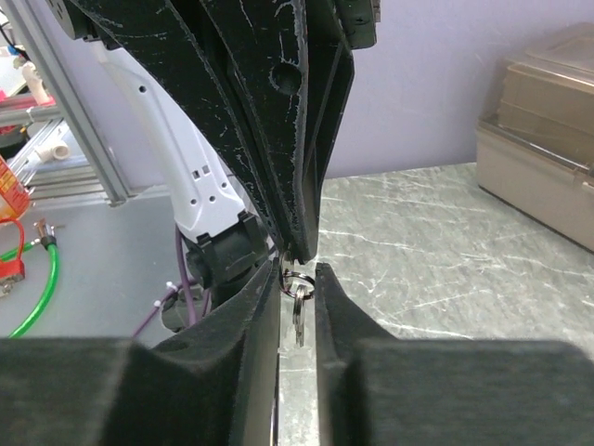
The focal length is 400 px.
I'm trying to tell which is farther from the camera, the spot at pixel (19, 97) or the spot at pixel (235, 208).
The spot at pixel (19, 97)

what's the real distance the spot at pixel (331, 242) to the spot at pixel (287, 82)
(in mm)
~506 millimeters

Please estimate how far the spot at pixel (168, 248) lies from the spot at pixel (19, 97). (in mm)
~895 millimeters

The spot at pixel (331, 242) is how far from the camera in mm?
~600 millimeters

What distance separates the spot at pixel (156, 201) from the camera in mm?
~733 millimeters

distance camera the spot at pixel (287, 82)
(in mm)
~101 millimeters

